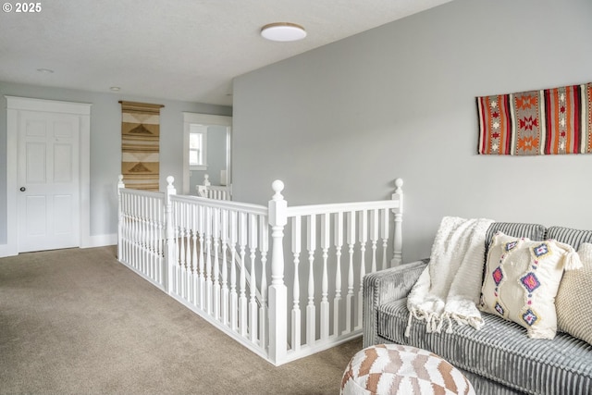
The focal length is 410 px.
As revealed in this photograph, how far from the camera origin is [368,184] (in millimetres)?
3369

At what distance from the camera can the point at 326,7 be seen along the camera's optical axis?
113 inches

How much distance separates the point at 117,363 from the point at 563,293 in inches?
94.9

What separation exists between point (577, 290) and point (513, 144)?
3.35 ft

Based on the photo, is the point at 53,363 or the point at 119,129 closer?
the point at 53,363

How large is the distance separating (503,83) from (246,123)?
3019 mm

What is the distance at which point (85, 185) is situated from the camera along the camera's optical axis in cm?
600

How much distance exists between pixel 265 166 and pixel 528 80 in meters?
2.80

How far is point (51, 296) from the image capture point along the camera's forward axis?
12.2ft

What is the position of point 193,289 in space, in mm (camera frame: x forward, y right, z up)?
(3387, -845, -757)

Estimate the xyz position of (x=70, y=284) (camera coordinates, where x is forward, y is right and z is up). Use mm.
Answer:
(4121, -2265, -874)

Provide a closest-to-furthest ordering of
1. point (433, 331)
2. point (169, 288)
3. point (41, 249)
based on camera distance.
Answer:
point (433, 331) < point (169, 288) < point (41, 249)

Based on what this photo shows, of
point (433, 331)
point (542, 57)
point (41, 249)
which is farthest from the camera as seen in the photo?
point (41, 249)

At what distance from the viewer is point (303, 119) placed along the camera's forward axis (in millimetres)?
4043

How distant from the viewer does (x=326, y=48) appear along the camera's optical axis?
12.3ft

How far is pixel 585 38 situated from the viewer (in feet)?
7.11

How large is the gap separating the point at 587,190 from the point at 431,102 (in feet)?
3.68

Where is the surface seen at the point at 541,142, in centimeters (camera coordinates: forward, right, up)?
(235, 141, 31)

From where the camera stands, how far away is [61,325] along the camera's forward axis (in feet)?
9.99

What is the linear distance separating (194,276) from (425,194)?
1.93 m

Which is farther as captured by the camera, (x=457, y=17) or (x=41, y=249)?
(x=41, y=249)

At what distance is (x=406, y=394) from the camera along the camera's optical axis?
1.40 m

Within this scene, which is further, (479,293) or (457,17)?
(457,17)
